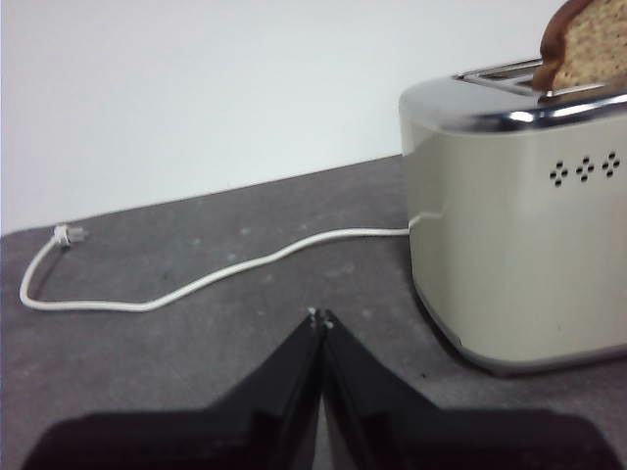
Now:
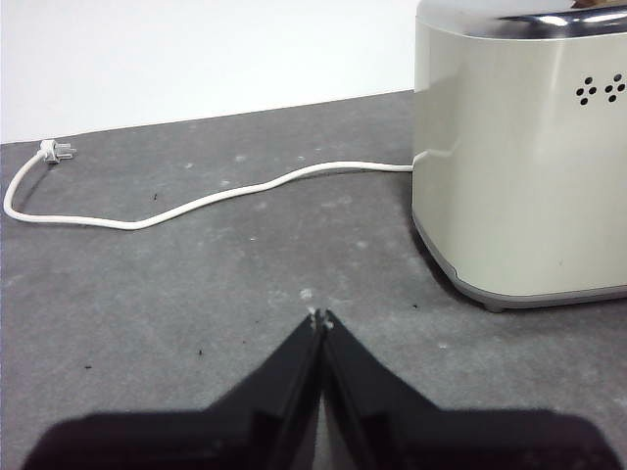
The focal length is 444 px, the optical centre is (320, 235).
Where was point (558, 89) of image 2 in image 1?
[532, 173]
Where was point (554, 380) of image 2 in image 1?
hidden
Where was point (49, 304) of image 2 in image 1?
[65, 393]
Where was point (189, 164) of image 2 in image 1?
[197, 241]
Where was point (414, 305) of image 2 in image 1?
[422, 375]
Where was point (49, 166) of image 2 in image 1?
[62, 251]
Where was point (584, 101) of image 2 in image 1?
[558, 182]
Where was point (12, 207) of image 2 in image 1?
[28, 295]
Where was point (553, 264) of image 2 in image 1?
[551, 330]
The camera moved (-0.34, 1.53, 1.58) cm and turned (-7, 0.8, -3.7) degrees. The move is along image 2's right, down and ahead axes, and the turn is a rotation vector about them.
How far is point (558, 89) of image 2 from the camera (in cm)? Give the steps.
Same point in image 1: (532, 173)
Lens distortion: small
Without the rotation = (532, 173) rotated by (7, -0.8, 3.7) degrees = (535, 131)
Shift in y = 131 - 89 = 42 px
Pixels from centre = 131 - 235 = -104 px
Depth = (focal length * move down - pixels from centre * move ahead) / shift = (444 * 1.53 - (-104) * 1.58) / 42 = (679.32 - (-164.32)) / 42 = 843.64 / 42 = 20.1 cm
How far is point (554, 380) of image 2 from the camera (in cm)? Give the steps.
Same point in image 1: hidden, so can't triangulate
Estimated depth ≈ 24.7 cm
